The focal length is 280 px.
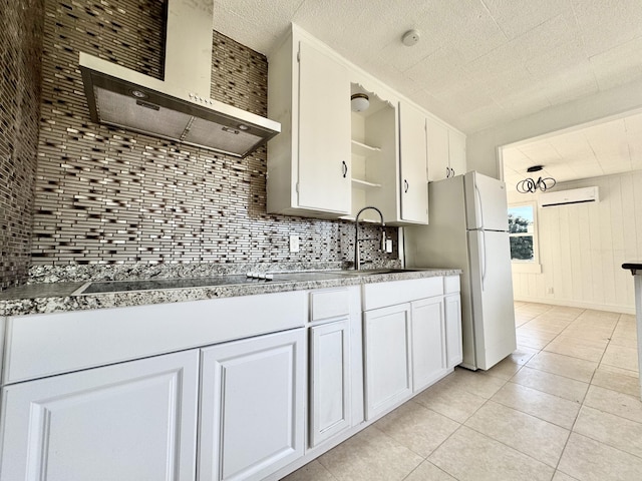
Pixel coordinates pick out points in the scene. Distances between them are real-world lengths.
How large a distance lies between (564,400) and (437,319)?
0.93 m

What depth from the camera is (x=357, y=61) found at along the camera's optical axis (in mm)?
2090

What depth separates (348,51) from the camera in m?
1.98

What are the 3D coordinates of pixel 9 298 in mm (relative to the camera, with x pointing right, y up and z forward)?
(-793, -147, 709)

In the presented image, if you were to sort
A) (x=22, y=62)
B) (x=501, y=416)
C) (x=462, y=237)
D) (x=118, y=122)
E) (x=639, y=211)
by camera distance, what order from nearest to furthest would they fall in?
(x=22, y=62) → (x=118, y=122) → (x=501, y=416) → (x=462, y=237) → (x=639, y=211)

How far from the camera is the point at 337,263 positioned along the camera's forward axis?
229cm

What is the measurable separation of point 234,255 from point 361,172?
147 centimetres

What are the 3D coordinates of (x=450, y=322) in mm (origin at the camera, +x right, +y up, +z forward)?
(1021, -643, 2189)

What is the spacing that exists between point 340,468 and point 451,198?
217 cm

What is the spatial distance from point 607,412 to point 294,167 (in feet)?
8.08

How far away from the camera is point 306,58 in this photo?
1.81m

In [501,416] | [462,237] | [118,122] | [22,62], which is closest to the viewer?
[22,62]

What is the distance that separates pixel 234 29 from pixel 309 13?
0.49 metres

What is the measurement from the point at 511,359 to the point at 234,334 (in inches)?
108

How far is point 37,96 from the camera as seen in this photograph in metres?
1.20

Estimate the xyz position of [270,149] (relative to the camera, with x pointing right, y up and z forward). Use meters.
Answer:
(-0.35, 0.62, 1.91)

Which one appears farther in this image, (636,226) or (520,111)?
(636,226)

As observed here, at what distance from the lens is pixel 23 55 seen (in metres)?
1.05

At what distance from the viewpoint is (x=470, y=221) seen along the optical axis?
2.36 metres

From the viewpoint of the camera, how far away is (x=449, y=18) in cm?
171

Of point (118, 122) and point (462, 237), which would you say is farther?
point (462, 237)

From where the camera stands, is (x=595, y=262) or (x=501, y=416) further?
(x=595, y=262)

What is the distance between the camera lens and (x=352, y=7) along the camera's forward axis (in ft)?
5.34
